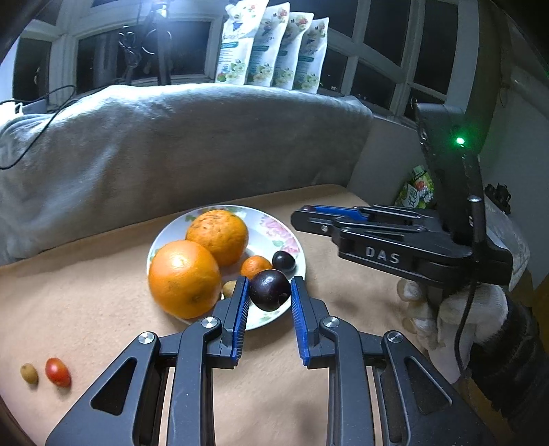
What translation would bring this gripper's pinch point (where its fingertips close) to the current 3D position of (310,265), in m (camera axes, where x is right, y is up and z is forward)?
(0.052, -0.014, 0.140)

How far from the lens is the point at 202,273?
148mm

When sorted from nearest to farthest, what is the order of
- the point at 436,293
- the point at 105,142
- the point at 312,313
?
1. the point at 312,313
2. the point at 436,293
3. the point at 105,142

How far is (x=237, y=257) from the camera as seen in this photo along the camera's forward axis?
0.227 meters

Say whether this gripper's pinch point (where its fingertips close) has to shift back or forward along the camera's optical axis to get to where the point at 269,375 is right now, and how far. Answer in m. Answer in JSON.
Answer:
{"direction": "forward", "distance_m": 0.029}

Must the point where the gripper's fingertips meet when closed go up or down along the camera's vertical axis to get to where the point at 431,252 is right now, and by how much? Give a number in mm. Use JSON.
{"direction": "up", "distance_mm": 23}

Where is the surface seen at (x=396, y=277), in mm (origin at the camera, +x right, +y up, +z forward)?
(188, -74, 268)

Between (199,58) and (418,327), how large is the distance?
1128 millimetres

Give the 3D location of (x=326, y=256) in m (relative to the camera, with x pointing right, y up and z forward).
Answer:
(0.078, -0.040, 0.287)

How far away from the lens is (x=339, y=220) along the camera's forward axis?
0.481 ft

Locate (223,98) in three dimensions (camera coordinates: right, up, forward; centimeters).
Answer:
(-5.7, 15.8, 21.8)

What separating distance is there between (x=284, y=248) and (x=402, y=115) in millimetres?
1942

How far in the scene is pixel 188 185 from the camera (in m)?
0.264

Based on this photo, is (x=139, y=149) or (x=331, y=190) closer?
(x=139, y=149)

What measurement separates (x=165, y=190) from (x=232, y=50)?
324mm

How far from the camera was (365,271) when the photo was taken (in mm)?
274

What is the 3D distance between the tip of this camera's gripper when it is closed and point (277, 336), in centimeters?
9.7

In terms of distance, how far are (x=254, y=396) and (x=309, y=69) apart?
23.71 inches

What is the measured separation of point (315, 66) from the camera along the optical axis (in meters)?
0.389

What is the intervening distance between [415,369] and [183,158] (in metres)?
0.280

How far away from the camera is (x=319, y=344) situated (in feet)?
0.231

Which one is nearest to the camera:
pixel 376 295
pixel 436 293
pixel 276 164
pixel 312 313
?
pixel 312 313

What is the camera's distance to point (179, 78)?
0.695m

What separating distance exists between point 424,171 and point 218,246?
718 millimetres

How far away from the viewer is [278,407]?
0.445 feet

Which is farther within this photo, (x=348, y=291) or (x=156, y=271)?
(x=348, y=291)

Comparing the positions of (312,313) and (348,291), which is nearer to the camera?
(312,313)
